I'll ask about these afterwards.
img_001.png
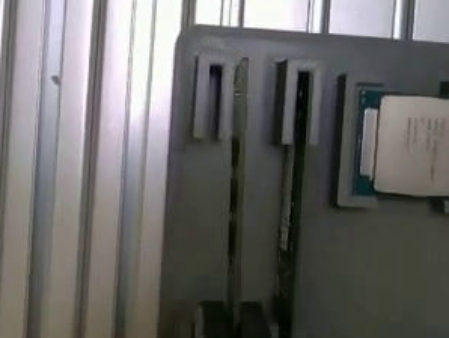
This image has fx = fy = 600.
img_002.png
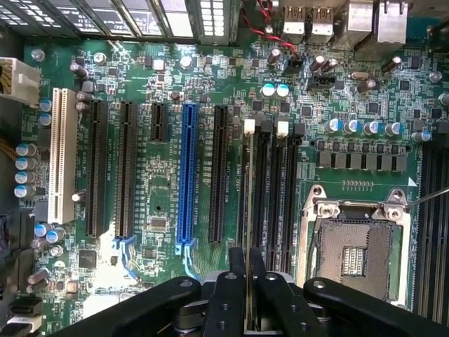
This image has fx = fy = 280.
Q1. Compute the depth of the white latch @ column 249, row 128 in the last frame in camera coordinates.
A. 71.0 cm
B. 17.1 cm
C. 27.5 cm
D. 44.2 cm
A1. B.

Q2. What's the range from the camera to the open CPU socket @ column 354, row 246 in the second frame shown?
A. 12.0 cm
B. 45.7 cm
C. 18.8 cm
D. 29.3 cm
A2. C.

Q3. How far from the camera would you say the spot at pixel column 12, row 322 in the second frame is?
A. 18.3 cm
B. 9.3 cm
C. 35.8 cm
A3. A.

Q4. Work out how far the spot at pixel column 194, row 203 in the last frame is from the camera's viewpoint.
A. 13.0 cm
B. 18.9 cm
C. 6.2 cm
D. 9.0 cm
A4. B.

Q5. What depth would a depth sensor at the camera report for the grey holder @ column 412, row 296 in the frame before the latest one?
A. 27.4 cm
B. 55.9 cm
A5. A.

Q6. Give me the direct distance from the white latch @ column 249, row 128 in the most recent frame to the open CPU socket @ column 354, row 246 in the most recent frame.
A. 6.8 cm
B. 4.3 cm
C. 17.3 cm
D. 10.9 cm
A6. D.

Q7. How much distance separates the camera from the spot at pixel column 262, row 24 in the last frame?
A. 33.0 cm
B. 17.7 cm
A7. B.

